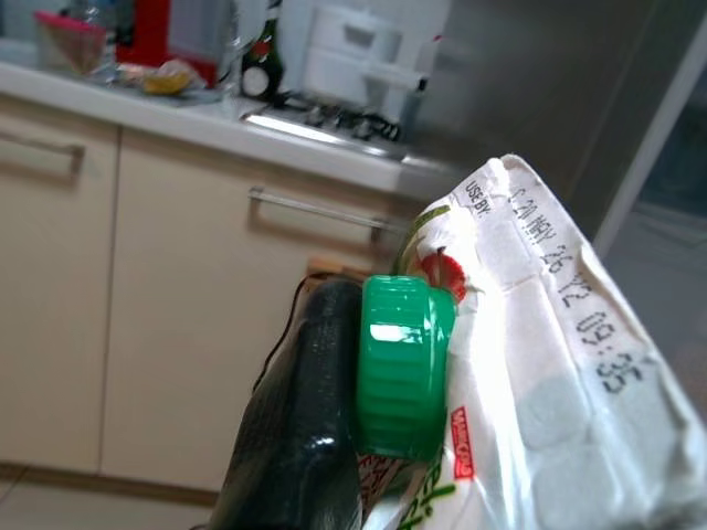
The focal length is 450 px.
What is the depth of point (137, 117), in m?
0.590
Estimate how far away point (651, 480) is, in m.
0.061
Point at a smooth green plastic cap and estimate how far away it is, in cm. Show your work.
Location: (409, 315)
Opposite edges: (397, 457), (411, 277)
Apparent size = √((411 - 397)² + (457 - 277)²) = 181 px
True size ≈ 2.8 cm
Distance = focal length × true size / apparent size = 450 × 2.8 / 181 = 7.0 cm
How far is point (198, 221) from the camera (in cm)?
65.5
